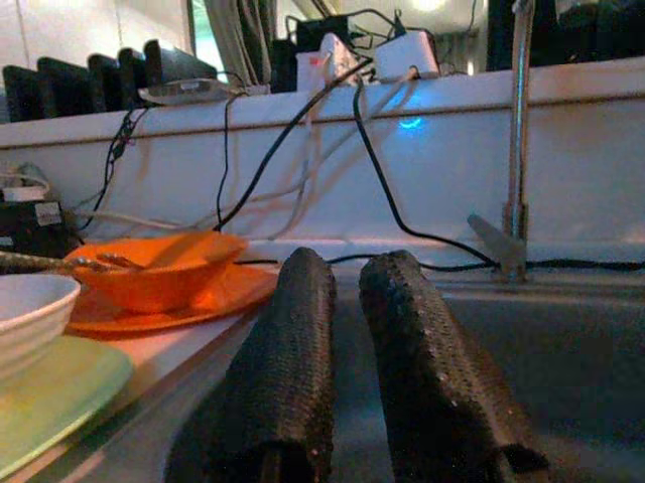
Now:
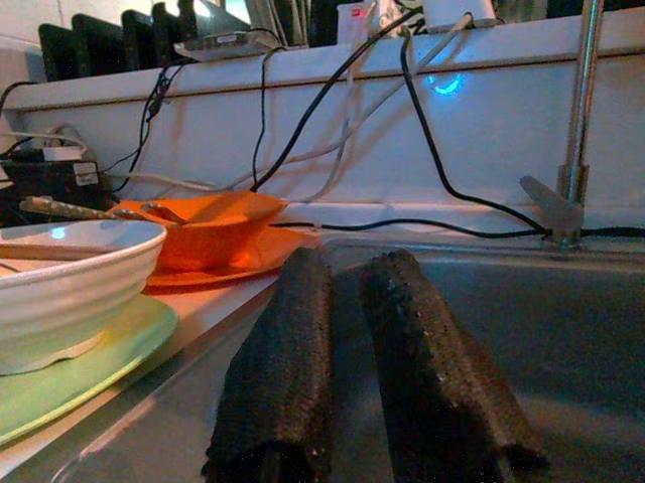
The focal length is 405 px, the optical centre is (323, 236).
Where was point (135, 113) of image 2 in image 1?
[100, 153]
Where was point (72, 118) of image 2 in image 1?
[35, 157]
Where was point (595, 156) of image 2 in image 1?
[533, 195]
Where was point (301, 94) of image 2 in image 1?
[263, 136]
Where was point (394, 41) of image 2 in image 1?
[348, 89]
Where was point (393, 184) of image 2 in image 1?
[353, 221]
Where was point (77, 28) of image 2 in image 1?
[42, 70]
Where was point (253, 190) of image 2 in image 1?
[217, 229]
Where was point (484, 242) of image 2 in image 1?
[439, 275]
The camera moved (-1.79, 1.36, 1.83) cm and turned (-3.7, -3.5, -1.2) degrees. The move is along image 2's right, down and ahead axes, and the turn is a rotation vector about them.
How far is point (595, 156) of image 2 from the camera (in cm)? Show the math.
In image 1: (533, 195)
Lens distortion: small
Without the rotation = (533, 195) rotated by (3.7, 3.5, 1.2) degrees = (569, 171)
Disparity in x = 569 - 595 = -26 px
Pixels from centre = 569 - 323 = 246 px
Depth = (focal length · move right - pixels from centre · move ahead) / disparity = (405 · (-1.79) - 246 · 1.83) / (-26) = (-724.95 - 450.18) / (-26) = -1175.13 / (-26) = 45.2 cm
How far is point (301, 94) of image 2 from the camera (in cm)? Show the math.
In image 1: (263, 136)
Lens distortion: small
Without the rotation = (263, 136) rotated by (3.7, 3.5, 1.2) degrees = (290, 108)
Disparity in y = 108 - 94 = 14 px
Pixels from centre = 108 - 236 = -128 px
Depth = (focal length · move down - pixels from centre · move ahead) / disparity = (405 · 1.36 - (-128) · 1.83) / 14 = (550.8 - (-234.24)) / 14 = 785.04 / 14 = 56.1 cm
